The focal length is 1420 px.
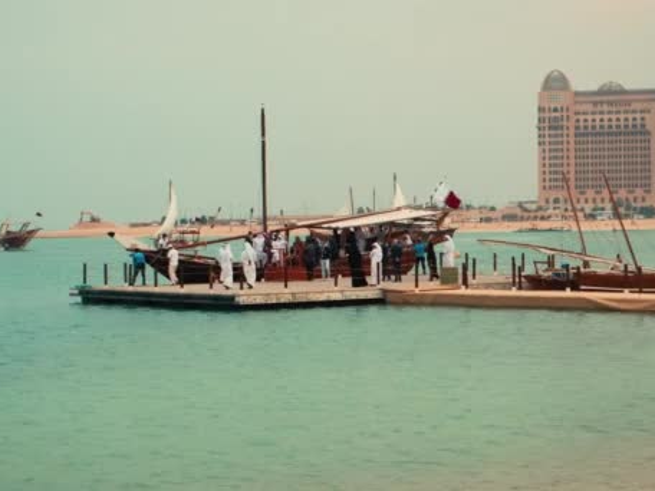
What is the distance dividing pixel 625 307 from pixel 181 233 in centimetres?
2210

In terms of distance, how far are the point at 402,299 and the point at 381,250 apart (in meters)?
4.33

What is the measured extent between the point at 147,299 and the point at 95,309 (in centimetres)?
572

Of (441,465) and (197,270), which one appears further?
(197,270)

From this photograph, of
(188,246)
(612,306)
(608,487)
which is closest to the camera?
(608,487)

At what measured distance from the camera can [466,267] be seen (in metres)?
43.8

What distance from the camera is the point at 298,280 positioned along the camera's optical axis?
4802 centimetres

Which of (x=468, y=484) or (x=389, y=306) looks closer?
(x=468, y=484)

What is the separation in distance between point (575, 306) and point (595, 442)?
60.9ft

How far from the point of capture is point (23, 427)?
24336mm

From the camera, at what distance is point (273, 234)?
49.8 meters

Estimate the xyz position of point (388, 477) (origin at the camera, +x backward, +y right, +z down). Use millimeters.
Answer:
(-19427, 836, 3178)

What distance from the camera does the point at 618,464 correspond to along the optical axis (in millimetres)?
19805

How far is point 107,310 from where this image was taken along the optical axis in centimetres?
4939

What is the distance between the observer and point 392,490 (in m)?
18.7

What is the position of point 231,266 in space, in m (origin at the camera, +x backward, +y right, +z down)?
(-46.38, -3.13, 0.68)

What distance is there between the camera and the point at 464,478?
19.2m

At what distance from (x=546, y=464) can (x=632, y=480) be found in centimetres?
152

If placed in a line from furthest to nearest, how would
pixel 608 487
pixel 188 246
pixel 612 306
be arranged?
pixel 188 246 → pixel 612 306 → pixel 608 487

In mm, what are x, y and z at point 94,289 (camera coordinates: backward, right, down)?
(-49937, -8253, 1549)

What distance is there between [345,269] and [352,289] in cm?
652

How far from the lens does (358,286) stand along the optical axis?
4440 centimetres

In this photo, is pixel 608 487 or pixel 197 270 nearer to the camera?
pixel 608 487
